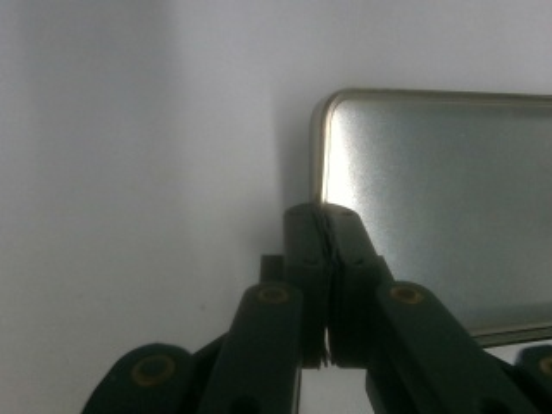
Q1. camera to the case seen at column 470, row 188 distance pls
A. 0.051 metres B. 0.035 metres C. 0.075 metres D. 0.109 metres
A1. D

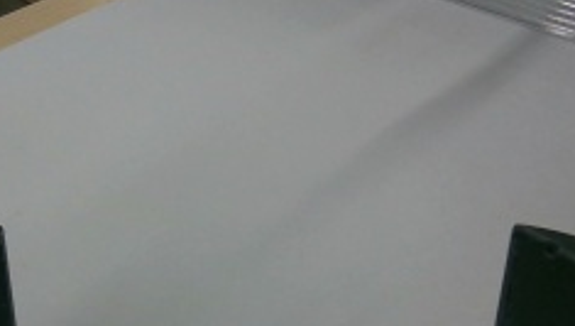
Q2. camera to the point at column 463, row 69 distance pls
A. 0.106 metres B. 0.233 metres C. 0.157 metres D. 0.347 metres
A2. D

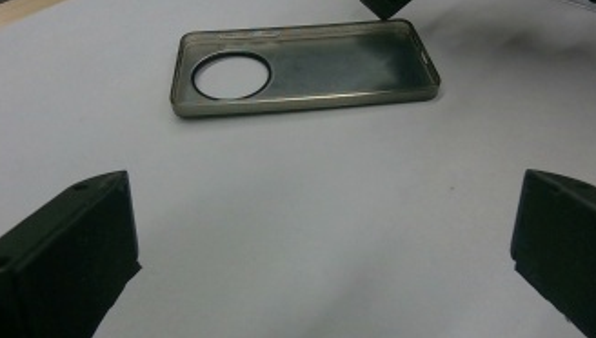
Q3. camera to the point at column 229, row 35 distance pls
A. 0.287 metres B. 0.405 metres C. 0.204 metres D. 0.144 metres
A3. A

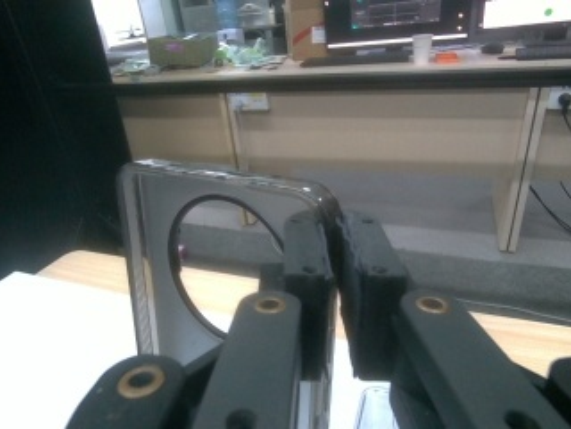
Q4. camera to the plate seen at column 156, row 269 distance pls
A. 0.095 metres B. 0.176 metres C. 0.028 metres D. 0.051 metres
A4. B

